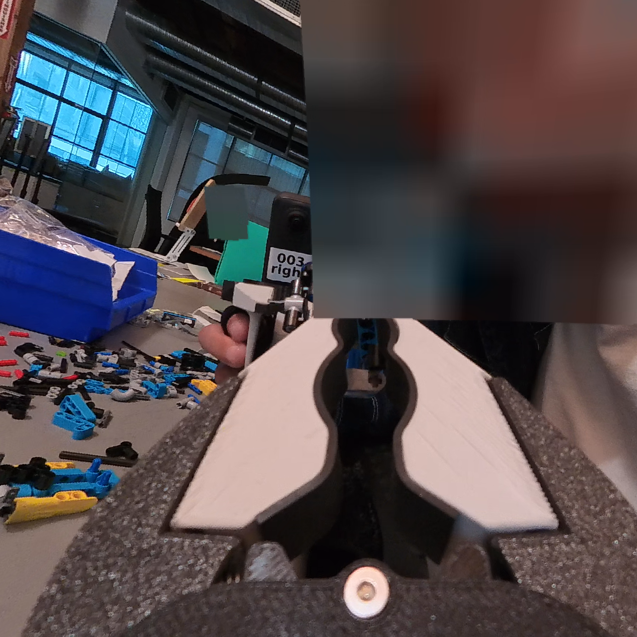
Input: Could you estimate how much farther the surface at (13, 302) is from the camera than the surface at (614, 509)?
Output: by 0.434 m
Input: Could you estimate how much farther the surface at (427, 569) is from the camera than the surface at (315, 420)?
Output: by 0.162 m
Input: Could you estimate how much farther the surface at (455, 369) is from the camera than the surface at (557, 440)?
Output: by 0.022 m
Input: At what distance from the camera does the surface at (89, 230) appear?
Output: 1.807 m, roughly.
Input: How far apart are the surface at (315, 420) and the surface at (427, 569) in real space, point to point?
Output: Roughly 0.231 m in a straight line.
